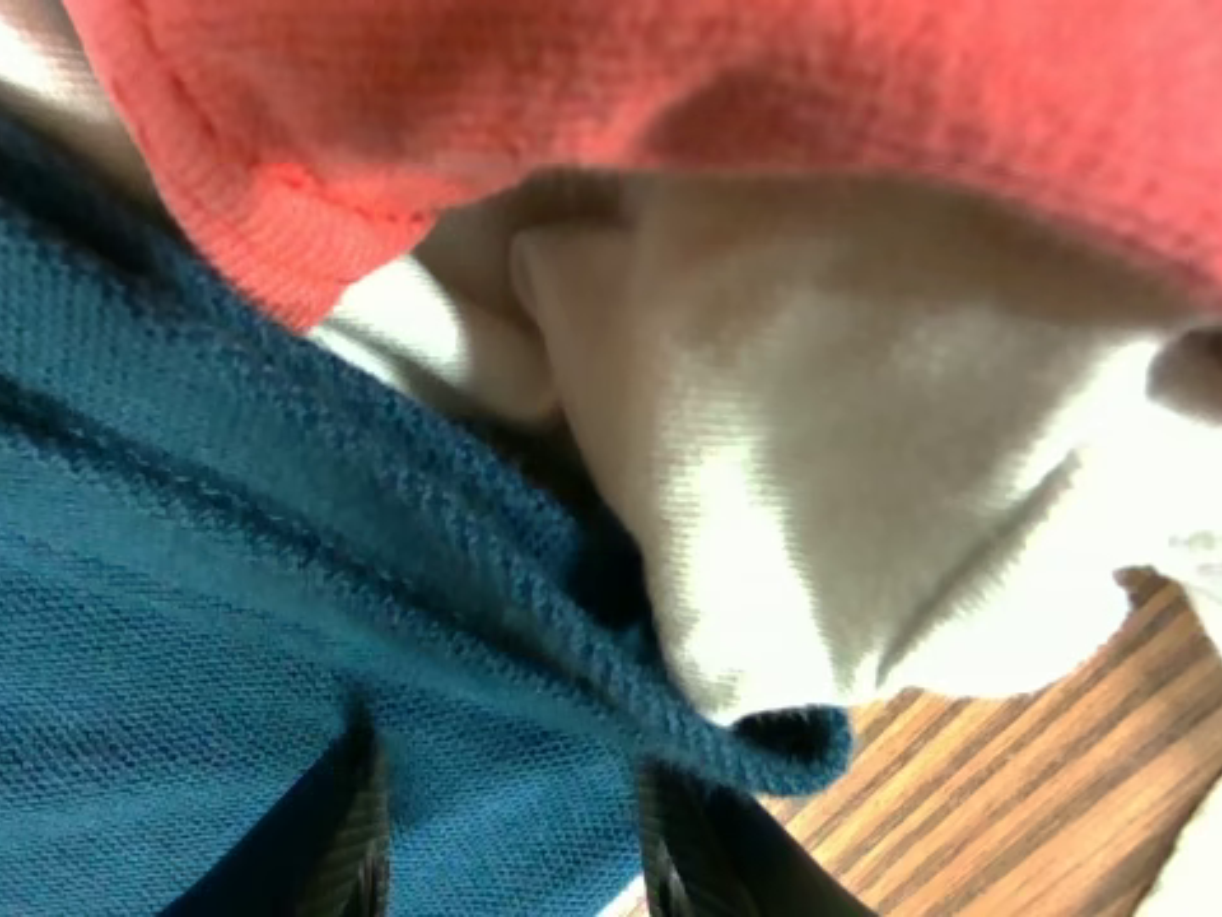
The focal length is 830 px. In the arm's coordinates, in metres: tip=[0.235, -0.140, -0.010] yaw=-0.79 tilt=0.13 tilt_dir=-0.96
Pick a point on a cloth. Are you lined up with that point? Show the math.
Cloth: at (110, 543)
Spot straight below the gripper: (527, 759)
Offset right in the image ≈ -0.038 m
Offset up in the image ≈ 0.033 m
Image right, in the arm's axes = (cos(yaw), sin(yaw)) = (cos(-0.79), sin(-0.79)) = (0.704, -0.710)
Image up, in the arm's axes = (-sin(yaw), cos(yaw)) = (0.710, 0.704)
Move = offset right × image right + offset up × image up = -0.038 × (0.704, -0.710) + 0.033 × (0.710, 0.704) = (-0.003, 0.050) m
Goal = tip + move = (0.235, -0.140) + (-0.003, 0.050) = (0.232, -0.090) m
Length of the move = √((-0.003)² + 0.050²) = 0.050 m
Lined up (within 0.02 m)? 0.050 ≥ 0.02, so no
